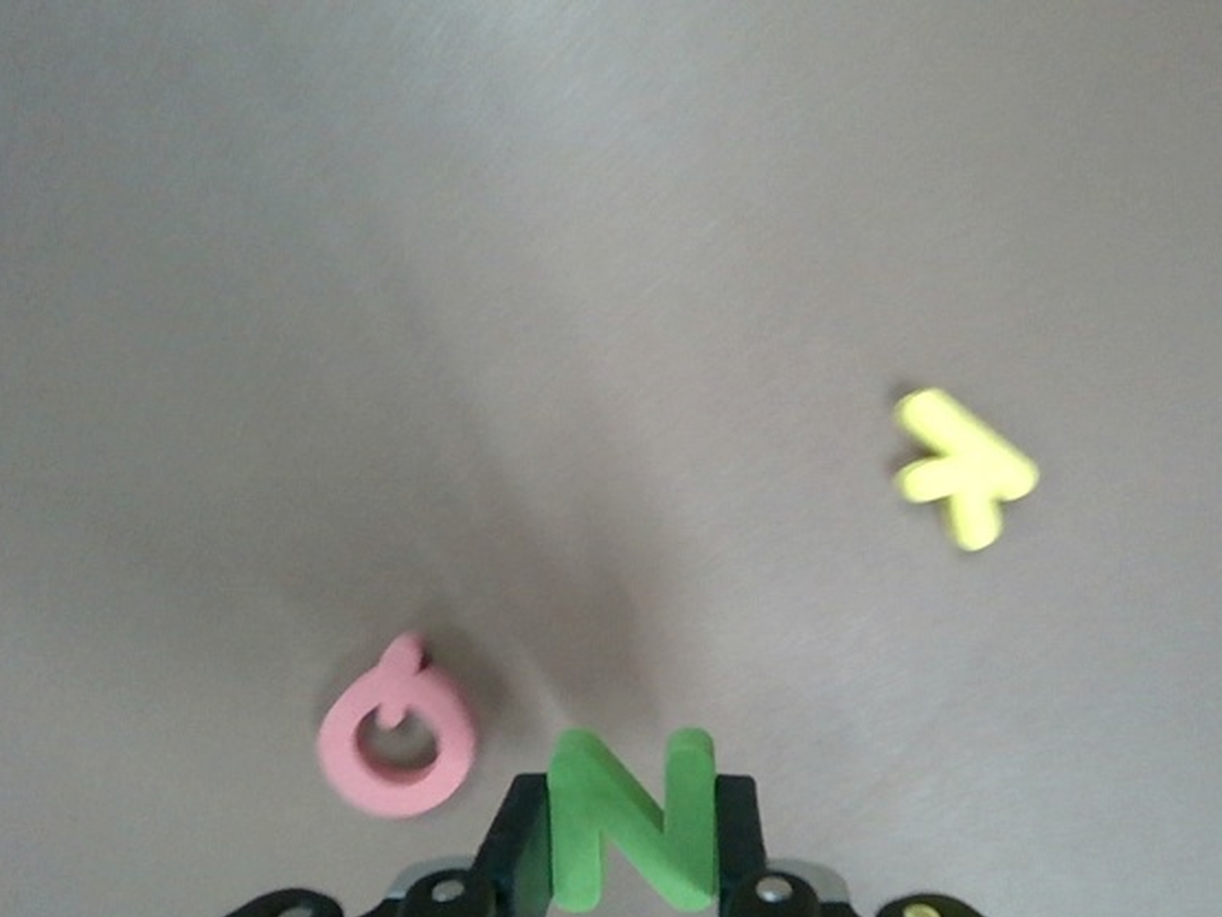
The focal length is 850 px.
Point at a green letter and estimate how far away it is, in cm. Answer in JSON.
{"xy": [602, 806], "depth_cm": 14.7}
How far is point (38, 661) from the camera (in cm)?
18.1
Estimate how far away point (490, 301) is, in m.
0.180
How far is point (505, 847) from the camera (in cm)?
13.3
